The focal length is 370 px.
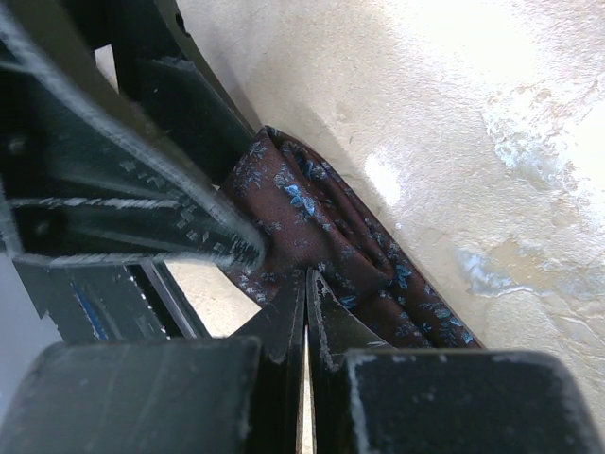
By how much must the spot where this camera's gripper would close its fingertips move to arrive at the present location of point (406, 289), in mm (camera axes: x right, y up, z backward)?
(39, -4, 5)

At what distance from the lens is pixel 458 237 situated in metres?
0.140

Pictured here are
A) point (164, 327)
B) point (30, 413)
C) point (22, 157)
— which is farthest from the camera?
point (164, 327)

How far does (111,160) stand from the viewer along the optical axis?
11.4 cm

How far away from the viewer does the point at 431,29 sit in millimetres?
137

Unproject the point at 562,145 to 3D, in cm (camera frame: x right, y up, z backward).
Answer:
(8.3, 2.9, -12.0)

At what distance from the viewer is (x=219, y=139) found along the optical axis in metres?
0.159

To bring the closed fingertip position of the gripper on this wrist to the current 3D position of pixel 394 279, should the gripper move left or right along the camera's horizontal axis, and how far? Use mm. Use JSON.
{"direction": "right", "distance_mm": 34}

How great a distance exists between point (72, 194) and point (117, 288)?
152 millimetres

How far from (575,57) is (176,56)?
0.454 ft

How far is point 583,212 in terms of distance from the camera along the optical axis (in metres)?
0.119

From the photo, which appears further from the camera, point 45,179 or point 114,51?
point 114,51

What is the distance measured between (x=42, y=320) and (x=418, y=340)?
0.325 m

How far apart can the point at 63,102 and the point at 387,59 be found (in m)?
0.113

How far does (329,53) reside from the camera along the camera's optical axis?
6.27 inches

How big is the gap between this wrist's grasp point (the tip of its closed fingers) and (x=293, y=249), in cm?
1.7

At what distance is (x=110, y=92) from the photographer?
10.3cm

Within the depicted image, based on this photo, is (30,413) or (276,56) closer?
(30,413)

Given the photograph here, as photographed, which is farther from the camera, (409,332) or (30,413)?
(409,332)

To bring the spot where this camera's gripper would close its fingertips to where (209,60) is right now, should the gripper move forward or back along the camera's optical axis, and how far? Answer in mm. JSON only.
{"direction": "forward", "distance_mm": 46}

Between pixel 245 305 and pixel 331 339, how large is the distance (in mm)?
127

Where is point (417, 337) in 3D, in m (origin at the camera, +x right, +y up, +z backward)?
(0.040, -0.039, -0.138)

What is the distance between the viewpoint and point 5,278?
34.9 centimetres

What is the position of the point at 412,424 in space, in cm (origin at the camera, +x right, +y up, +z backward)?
(0.8, -1.5, -2.9)

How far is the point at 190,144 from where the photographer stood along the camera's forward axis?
0.161m

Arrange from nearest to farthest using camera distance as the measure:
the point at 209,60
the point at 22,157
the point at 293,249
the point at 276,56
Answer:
1. the point at 22,157
2. the point at 293,249
3. the point at 276,56
4. the point at 209,60

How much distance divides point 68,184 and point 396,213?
0.387ft
